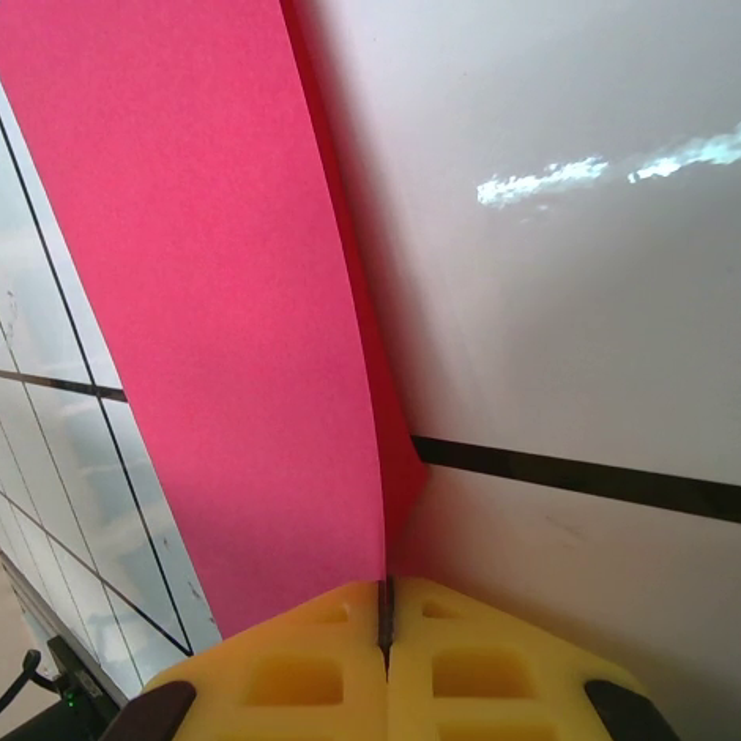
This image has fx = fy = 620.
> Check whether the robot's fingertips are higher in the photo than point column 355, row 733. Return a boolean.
True.
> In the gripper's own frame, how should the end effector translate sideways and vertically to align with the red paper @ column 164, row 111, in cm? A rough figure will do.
Left 4 cm, up 7 cm.
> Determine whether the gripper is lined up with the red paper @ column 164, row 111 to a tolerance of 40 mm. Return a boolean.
False
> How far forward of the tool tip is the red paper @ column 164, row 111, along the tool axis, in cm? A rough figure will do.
Around 4 cm.
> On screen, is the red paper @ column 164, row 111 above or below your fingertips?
Above.
